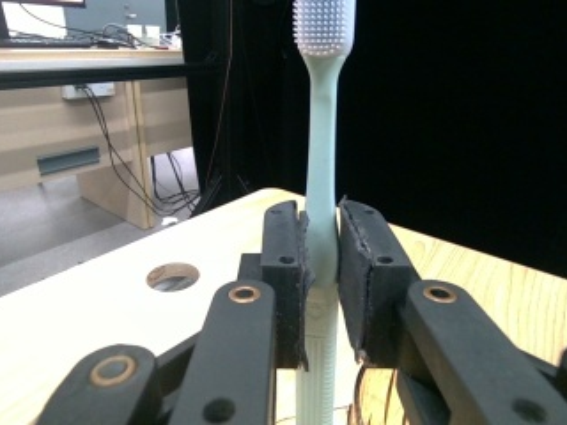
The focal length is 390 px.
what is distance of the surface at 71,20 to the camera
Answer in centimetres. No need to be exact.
157 cm.
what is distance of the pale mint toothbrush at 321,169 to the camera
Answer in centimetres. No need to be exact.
10 cm.
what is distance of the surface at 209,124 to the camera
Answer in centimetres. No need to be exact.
139 cm.
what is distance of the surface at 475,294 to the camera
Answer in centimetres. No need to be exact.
36 cm.
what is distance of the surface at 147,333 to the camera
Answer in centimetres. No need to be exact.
29 cm.
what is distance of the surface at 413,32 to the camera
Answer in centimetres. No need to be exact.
81 cm.
